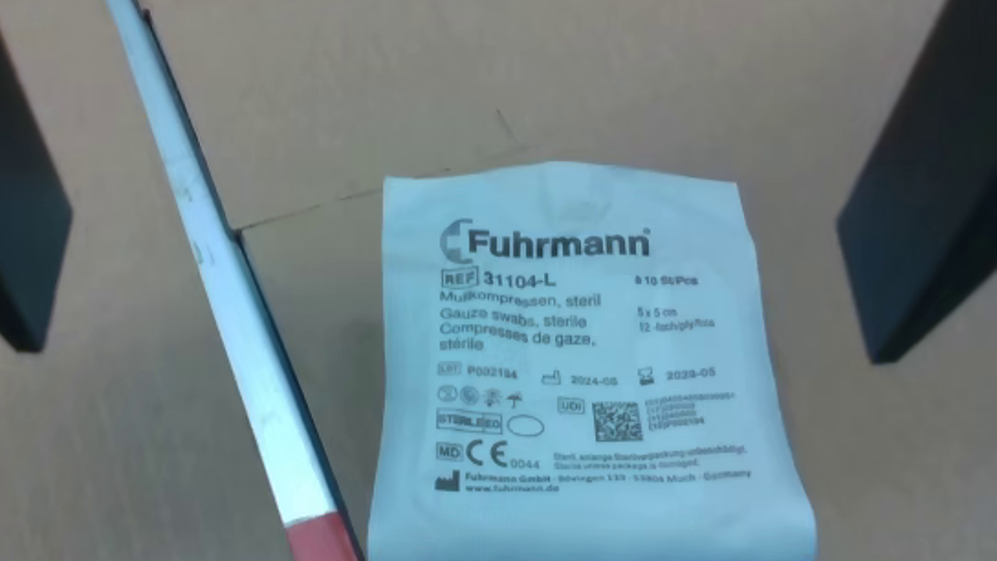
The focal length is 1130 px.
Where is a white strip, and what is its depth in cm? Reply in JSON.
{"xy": [294, 472], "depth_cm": 23.0}
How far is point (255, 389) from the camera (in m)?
0.241
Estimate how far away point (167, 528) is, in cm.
22.3
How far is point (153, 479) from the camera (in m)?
0.229
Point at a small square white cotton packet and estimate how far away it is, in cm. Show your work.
Position in the image: (583, 426)
Endpoints: (387, 373), (770, 369)
Apparent size = √((770 - 387)² + (373 - 369)²) = 383 px
Physical size ≈ 6.8 cm
Depth = focal length × physical size / apparent size = 1130 × 6.8 / 383 = 20.1 cm
